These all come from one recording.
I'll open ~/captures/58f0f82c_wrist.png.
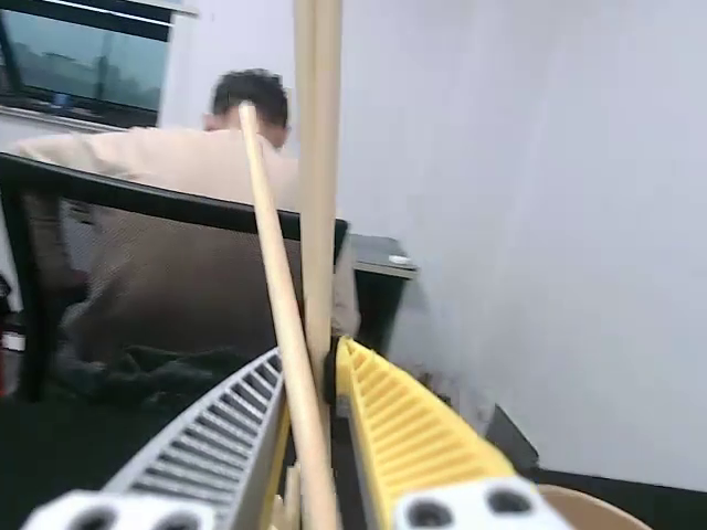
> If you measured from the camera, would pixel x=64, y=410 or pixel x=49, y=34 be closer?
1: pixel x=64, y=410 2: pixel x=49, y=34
1
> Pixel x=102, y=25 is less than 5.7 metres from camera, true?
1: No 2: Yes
2
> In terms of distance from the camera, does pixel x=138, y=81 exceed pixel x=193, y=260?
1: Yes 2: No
1
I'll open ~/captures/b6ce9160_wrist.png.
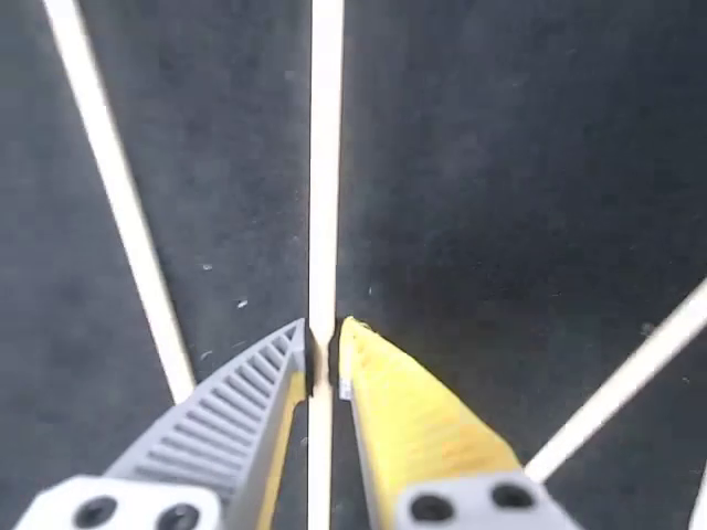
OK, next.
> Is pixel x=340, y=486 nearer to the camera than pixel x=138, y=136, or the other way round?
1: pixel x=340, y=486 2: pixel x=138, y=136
2
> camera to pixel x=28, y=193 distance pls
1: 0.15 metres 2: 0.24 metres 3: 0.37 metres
1
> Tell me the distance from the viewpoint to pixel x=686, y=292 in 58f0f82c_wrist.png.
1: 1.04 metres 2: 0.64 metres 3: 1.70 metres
1
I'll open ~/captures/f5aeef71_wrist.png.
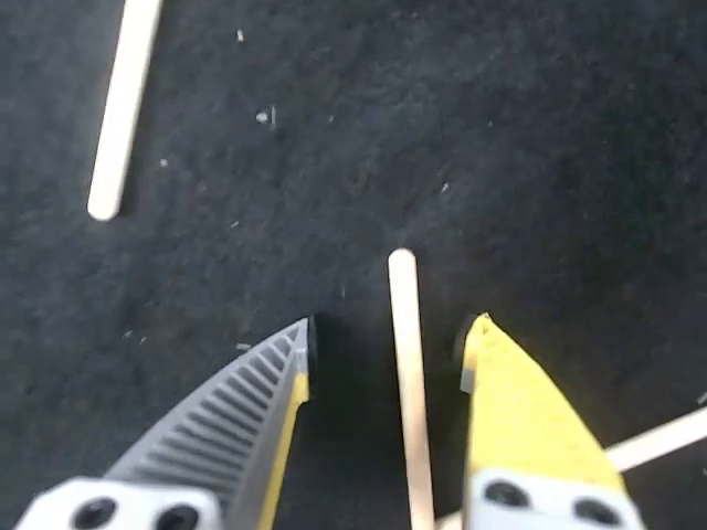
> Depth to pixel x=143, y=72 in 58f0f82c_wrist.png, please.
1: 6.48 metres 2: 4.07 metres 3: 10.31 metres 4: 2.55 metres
4
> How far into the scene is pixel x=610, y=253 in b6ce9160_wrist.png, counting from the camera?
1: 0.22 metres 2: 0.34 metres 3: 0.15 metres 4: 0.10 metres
3
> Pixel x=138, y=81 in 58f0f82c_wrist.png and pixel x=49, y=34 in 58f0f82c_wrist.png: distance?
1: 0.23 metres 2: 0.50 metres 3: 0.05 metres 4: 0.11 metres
2
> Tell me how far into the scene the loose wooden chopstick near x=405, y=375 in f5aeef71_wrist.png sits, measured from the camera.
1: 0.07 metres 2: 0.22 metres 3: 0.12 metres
3
